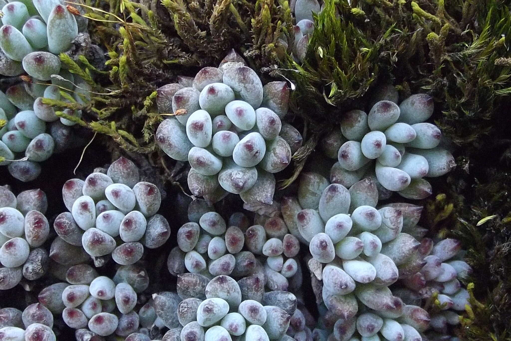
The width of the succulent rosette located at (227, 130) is 21 millimeters.
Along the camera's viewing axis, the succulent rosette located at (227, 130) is 78 millimeters out.
